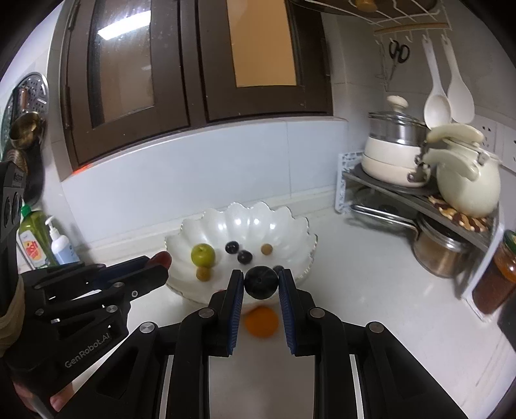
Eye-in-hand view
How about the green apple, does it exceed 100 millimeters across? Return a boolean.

false

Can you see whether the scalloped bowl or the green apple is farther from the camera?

I think the scalloped bowl.

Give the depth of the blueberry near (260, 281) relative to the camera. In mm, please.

121 millimeters.

